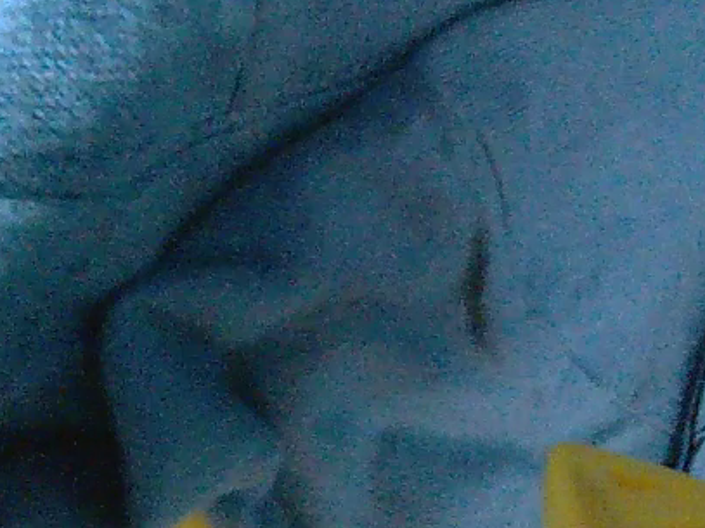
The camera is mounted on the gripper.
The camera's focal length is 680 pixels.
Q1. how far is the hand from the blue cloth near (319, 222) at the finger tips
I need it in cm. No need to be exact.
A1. Approximately 4 centimeters.

